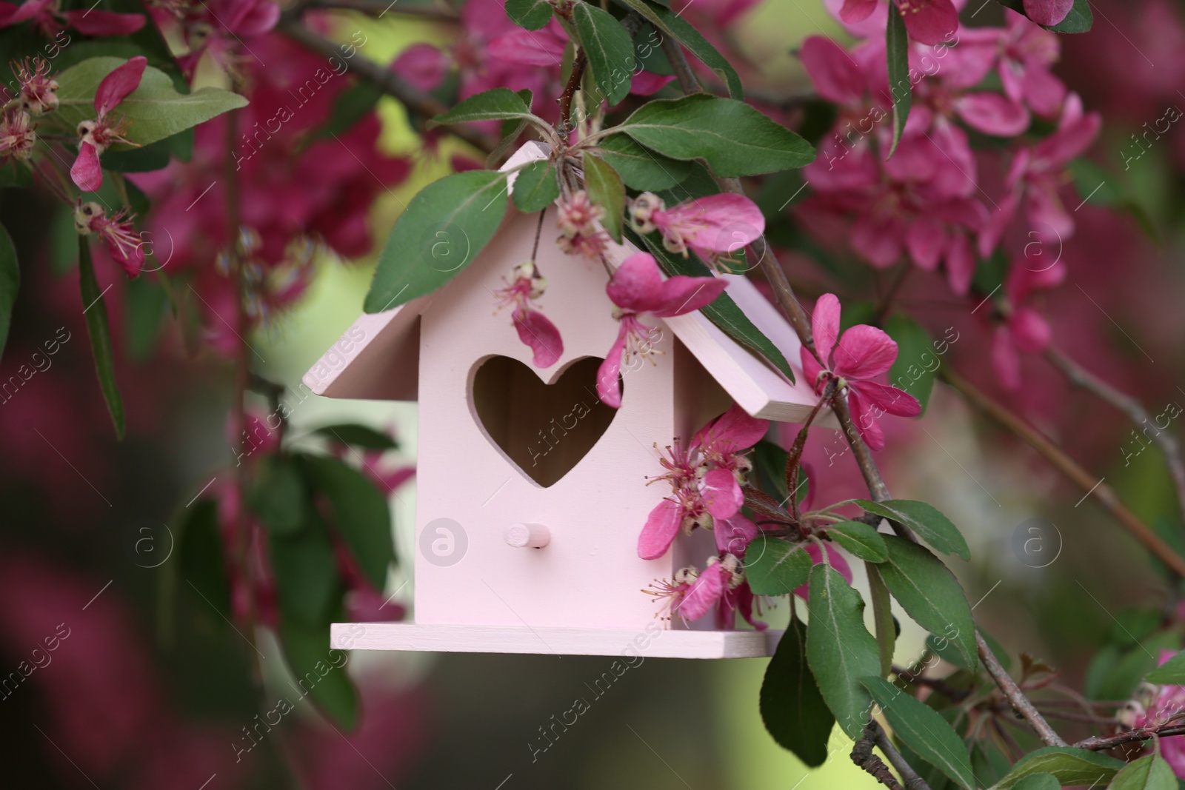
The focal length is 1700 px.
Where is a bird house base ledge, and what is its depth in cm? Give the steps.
Location: (550, 641)
Edges: (333, 637), (774, 645)
Size in the image = sqrt((774 - 333)^2 + (645 - 637)^2) = 441 px
Actual size: about 12.7 cm
Depth = focal length * actual size / size in the image = 1700 * 12.7 / 441 = 49.0 cm
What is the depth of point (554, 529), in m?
0.512
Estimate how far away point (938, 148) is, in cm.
62.8
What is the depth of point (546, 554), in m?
0.512
